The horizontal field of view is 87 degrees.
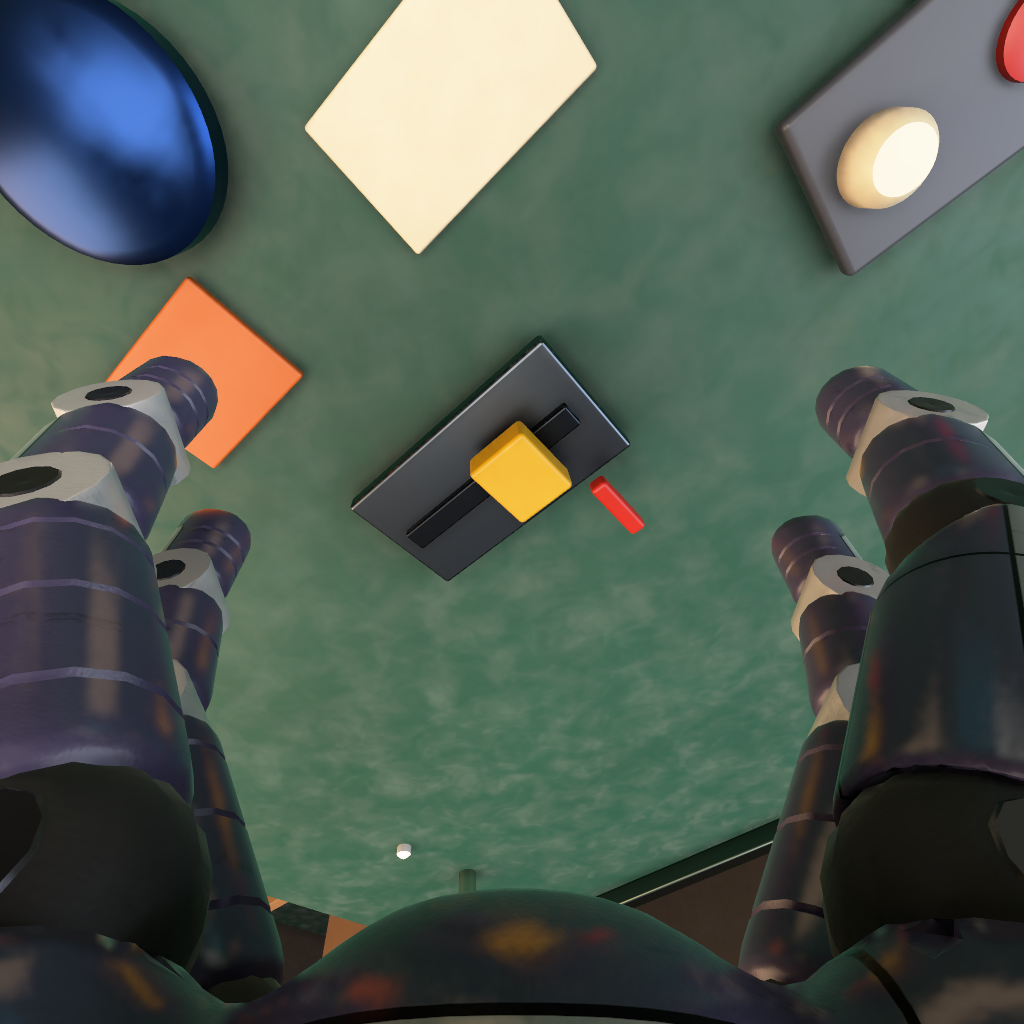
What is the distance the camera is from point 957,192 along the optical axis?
0.302m

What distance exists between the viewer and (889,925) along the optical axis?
4.8 cm

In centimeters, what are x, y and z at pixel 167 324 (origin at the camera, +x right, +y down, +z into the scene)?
(-20.5, -11.1, 32.2)

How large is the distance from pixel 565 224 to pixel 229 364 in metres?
0.221

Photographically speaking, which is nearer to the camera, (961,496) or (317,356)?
(961,496)

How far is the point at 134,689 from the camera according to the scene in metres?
0.067

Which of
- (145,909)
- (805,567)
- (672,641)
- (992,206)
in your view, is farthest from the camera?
(672,641)

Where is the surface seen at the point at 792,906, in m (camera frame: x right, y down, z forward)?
(0.051, 0.072, 0.099)

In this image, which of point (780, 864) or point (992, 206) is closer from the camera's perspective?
point (780, 864)

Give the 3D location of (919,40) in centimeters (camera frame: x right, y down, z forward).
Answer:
(19.8, -22.9, 26.3)

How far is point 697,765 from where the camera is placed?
654 millimetres

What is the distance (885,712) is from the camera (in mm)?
68

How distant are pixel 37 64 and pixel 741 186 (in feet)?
1.135

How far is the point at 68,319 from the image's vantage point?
322mm

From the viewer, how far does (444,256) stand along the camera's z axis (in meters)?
0.317

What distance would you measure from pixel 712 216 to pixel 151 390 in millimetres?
307

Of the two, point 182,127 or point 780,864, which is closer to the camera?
point 780,864

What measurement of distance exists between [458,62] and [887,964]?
344mm

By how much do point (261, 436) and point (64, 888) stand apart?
36.3 centimetres

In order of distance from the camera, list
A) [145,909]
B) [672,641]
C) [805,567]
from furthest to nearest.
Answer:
1. [672,641]
2. [805,567]
3. [145,909]

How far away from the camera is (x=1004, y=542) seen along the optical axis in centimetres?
8.6

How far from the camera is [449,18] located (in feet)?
0.840

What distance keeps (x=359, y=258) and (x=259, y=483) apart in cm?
17.7
